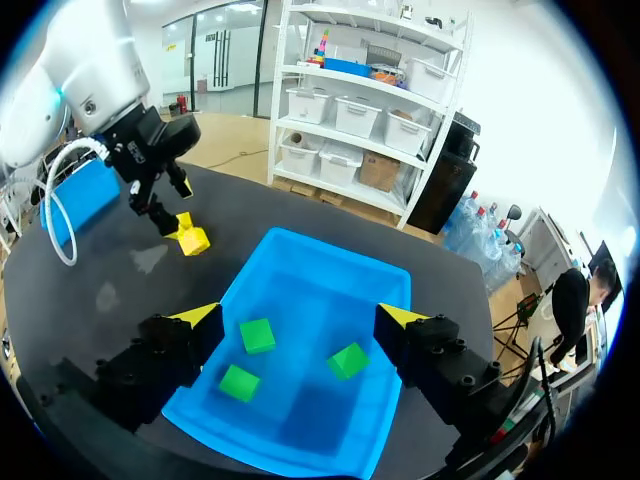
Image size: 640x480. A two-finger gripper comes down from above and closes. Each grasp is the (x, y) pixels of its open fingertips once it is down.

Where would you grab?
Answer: [[219, 372], [266, 396]]

